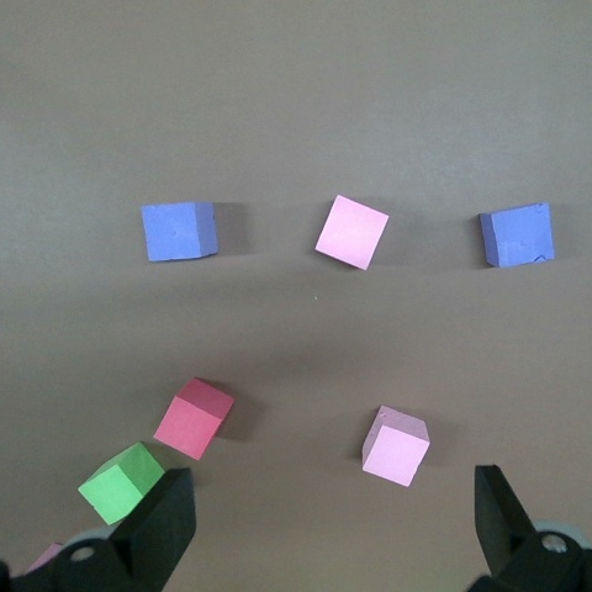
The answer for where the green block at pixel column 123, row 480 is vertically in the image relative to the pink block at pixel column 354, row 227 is down.
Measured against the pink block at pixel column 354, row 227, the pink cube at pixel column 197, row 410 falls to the left in the image.
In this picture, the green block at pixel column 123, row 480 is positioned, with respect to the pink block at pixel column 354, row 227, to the left.
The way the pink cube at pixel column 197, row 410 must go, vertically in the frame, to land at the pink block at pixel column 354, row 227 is up.
